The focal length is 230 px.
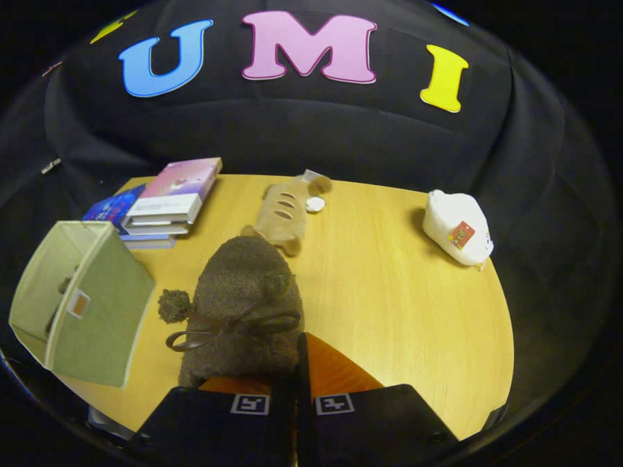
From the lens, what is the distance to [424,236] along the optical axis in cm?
48.7

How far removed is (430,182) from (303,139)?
48.2 centimetres

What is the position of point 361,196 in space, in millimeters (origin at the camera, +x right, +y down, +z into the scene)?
(134, -115, 590)

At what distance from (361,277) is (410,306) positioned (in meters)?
0.109

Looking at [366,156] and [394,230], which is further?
[366,156]

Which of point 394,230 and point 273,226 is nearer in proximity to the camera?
point 273,226

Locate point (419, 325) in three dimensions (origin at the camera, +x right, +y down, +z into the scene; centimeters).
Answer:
(18.5, 17.4, 32.2)

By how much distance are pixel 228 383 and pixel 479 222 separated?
47.8 cm

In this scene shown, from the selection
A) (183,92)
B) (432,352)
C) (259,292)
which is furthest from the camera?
(183,92)

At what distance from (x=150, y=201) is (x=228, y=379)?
466mm

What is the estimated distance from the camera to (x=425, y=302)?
35.6 cm

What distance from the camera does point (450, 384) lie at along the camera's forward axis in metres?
0.230

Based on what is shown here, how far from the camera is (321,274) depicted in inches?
15.62

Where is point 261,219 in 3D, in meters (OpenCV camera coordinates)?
(-0.092, -0.030, 0.415)

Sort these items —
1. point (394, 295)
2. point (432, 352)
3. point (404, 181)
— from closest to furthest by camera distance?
point (432, 352) < point (394, 295) < point (404, 181)

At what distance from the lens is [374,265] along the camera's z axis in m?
0.419

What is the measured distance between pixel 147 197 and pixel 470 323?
730mm

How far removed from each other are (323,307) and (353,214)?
0.276 m

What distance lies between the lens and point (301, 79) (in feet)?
1.580

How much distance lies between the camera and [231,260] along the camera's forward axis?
6.07 inches

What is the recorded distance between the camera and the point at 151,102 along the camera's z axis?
475mm

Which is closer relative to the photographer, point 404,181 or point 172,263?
point 172,263

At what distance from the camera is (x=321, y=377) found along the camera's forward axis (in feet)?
0.268
